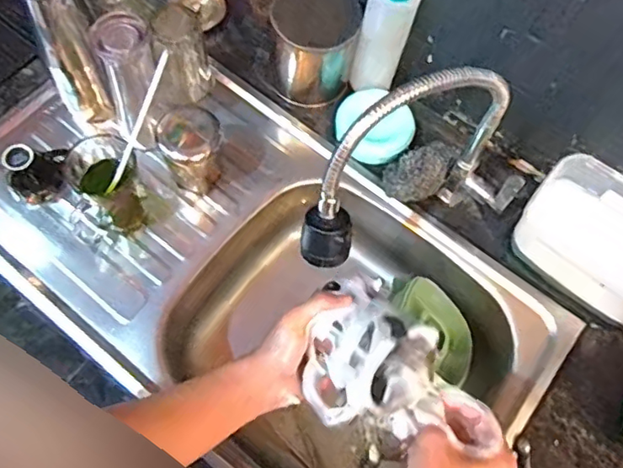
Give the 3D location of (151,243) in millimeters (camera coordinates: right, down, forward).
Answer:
(-211, 12, 737)

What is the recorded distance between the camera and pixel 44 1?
0.594 meters

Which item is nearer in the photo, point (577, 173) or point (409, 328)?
point (409, 328)

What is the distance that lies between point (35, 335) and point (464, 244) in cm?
52.7

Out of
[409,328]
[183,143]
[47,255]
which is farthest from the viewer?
[47,255]

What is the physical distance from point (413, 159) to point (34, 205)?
1.584ft

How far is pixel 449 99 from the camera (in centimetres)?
77.8

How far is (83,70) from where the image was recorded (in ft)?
2.252

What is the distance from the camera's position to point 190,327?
2.401 feet

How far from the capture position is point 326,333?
1.702 ft

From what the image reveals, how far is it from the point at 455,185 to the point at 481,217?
5.6 centimetres

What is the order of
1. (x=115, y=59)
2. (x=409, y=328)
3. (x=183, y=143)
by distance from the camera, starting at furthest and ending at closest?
(x=183, y=143) → (x=115, y=59) → (x=409, y=328)

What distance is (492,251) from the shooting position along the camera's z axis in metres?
0.739

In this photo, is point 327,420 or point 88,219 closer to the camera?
point 327,420

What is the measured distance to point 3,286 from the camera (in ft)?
2.153

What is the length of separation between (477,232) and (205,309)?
373mm

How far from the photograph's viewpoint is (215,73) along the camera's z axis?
804mm

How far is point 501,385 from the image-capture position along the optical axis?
2.161ft

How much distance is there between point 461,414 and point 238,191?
392mm

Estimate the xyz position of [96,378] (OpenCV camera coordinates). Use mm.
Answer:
(-242, 162, 629)

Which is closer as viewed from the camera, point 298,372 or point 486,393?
point 298,372

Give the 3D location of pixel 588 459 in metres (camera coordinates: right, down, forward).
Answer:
(0.301, 0.245, 0.621)

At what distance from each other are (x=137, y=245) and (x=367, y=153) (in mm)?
318
